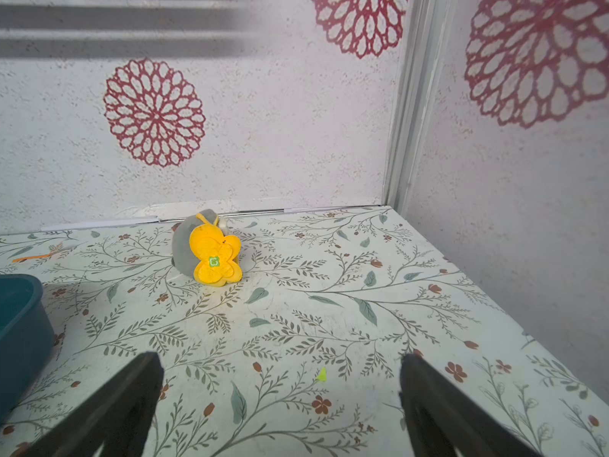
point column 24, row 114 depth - 375 millimetres
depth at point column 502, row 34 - 348 millimetres
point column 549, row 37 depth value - 302 millimetres
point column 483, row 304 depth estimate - 323 millimetres
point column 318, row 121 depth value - 499 millimetres
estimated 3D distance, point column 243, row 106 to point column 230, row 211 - 199 millimetres
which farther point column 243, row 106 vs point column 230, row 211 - Point column 230, row 211
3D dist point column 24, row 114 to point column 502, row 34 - 722 millimetres
